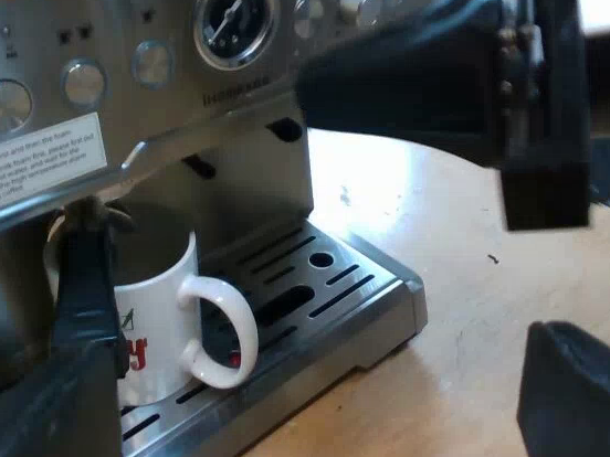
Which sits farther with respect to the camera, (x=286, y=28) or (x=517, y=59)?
(x=286, y=28)

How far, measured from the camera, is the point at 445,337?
527 mm

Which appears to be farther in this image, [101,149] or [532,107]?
[101,149]

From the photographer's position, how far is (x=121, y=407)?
0.39 meters

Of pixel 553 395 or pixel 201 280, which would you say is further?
pixel 201 280

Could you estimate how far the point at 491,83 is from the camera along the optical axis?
196 mm

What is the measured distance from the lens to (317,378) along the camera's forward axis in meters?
0.44

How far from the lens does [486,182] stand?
2.338 ft

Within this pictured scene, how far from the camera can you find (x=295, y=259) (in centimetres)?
50.6

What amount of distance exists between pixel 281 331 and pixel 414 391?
11.2 cm

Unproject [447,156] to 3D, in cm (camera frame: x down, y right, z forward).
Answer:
(-8.1, 15.9, 75.5)

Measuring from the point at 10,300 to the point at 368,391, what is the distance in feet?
0.81

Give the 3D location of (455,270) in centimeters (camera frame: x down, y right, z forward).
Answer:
(3.8, 13.3, 59.3)

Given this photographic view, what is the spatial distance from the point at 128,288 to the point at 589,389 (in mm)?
275

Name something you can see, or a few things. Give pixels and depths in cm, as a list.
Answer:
- desk [455, 326]: 53.8 cm

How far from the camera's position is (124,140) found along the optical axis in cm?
27.2

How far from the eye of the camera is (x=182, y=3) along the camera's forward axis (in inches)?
10.37

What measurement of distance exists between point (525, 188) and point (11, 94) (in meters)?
0.17
